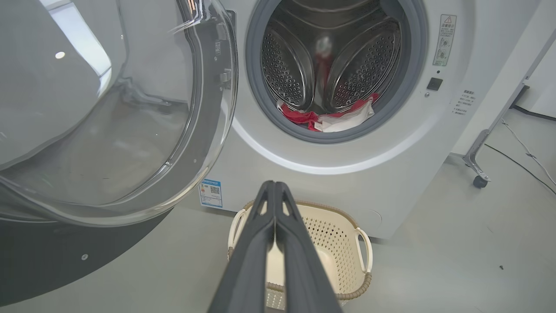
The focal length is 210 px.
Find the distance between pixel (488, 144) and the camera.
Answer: 143.8 cm.
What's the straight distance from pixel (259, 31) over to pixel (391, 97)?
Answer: 28.0 cm.
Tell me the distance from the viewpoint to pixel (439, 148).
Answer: 43.5 cm.
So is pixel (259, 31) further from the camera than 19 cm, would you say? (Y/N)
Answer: Y.
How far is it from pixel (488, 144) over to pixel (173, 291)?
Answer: 202.2 cm.
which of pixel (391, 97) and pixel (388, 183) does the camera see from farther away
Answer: Pixel (388, 183).
